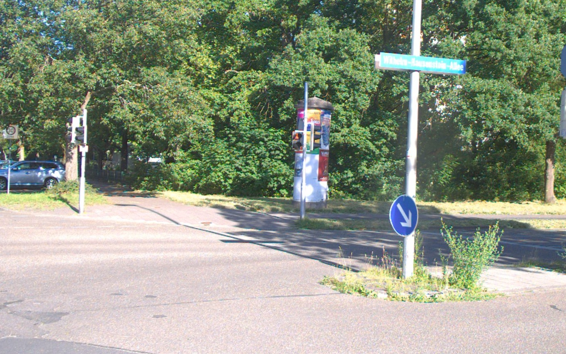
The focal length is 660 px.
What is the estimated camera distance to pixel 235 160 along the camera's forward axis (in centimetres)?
3346

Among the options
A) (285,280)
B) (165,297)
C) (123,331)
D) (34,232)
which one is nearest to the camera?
(123,331)

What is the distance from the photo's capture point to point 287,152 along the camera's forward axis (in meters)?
33.2

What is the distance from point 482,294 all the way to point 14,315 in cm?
586

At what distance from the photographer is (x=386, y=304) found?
26.5 feet

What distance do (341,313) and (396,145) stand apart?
28814mm

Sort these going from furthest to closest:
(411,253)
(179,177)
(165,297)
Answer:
(179,177) → (411,253) → (165,297)

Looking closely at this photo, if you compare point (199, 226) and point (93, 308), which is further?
point (199, 226)

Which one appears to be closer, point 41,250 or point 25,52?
point 41,250

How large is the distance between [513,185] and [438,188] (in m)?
7.22

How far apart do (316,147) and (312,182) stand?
503 cm

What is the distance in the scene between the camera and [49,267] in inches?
393

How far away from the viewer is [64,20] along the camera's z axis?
1022 inches

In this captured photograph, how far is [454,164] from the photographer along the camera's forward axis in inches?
1635

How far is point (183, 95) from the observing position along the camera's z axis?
26.9 metres

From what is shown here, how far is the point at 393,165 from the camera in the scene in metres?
33.2

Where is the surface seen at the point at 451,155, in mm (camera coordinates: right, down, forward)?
(10359, -1259, 40414)

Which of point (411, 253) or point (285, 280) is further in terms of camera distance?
point (411, 253)

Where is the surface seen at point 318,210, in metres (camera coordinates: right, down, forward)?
(1.41, 1.23, 26.03)

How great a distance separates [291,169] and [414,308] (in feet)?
80.7

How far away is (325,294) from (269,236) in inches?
334

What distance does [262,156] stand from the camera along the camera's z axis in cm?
3358

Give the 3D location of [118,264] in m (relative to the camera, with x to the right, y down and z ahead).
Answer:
(-2.59, 1.31, 10.71)
